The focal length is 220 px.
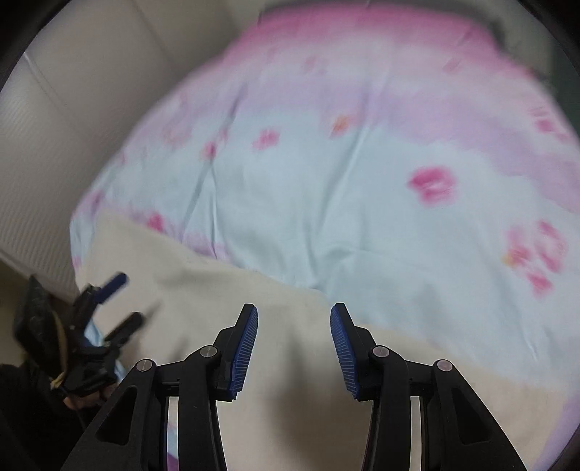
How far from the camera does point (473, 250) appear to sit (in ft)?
0.648

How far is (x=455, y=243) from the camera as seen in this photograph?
21.0 centimetres

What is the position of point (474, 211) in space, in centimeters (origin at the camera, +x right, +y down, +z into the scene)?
(22.9, -4.8, 20.9)

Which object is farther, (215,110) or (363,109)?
(215,110)

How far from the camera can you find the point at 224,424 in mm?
205

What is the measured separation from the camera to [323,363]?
210 mm

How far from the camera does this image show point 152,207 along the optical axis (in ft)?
1.468

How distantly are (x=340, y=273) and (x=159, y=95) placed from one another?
6.142ft

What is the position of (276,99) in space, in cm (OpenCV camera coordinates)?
(-3.5, -33.9, 42.1)

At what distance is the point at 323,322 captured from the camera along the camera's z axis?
0.227 metres

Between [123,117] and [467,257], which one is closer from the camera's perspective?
[467,257]

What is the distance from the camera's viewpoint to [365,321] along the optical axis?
8.32 inches

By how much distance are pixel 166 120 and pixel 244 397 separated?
0.964 metres

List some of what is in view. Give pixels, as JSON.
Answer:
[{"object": "white wall", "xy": [73, 109]}]

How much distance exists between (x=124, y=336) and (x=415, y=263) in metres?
0.356

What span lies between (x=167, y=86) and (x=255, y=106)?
1.505 m

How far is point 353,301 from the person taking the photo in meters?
0.224

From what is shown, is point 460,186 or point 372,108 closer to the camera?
point 460,186
